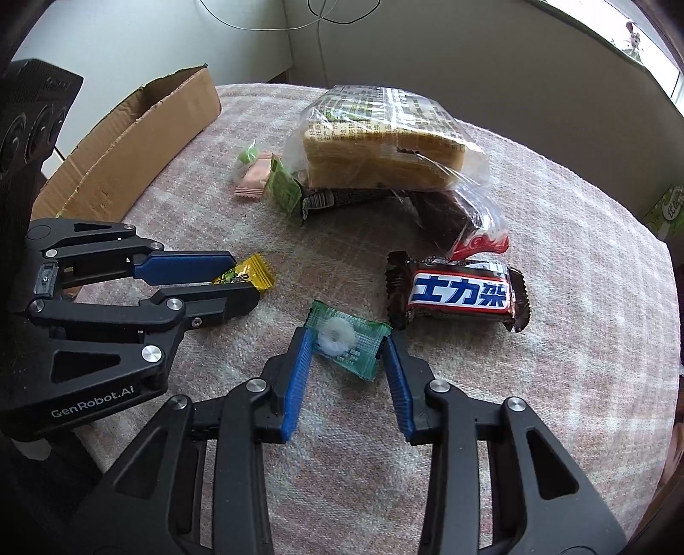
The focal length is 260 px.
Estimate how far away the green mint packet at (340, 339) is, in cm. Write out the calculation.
Real span ≈ 3.1 cm
Endpoints: (313, 330), (377, 352)
Span in pixels = √((377 - 313)² + (352 - 330)²) = 68 px
Distance = focal length × real span / span in pixels = 260 × 3.1 / 68 = 11.9 cm
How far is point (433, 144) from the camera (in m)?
0.102
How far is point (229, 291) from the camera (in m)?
0.114
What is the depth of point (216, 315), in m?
0.102
